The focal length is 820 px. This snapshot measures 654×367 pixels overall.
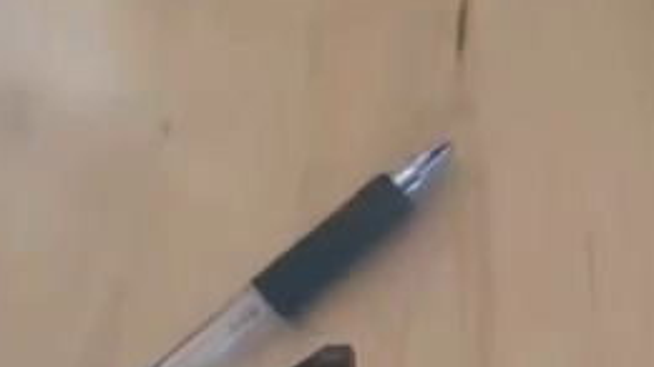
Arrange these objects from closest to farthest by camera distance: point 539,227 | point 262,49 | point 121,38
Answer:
point 539,227
point 262,49
point 121,38

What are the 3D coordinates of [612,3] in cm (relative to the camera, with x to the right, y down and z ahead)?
(6.9, -4.4, 19.2)

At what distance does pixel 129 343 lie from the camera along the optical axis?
0.20m

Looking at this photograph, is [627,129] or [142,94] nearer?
[627,129]

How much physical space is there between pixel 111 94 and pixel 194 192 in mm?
56

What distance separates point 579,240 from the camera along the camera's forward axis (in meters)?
0.16

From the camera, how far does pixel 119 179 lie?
23.2 cm

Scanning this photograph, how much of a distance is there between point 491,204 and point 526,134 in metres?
0.02

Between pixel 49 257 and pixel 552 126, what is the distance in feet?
0.44

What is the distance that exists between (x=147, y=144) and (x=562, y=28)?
116mm

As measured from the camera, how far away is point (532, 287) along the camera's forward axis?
159 mm

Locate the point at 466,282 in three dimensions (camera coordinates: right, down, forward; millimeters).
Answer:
(29, 21, 166)

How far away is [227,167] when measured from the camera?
0.22 meters

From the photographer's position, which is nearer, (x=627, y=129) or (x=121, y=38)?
(x=627, y=129)

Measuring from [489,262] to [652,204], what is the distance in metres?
0.04

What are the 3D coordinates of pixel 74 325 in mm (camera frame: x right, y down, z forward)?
(-60, 35, 208)

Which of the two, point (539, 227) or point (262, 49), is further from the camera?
point (262, 49)

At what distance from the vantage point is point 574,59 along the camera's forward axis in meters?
0.19

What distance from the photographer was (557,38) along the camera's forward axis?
193 millimetres

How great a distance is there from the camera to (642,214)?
157mm

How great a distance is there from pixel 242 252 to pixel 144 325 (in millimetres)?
29

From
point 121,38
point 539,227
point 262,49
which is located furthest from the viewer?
point 121,38

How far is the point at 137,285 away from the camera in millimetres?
206
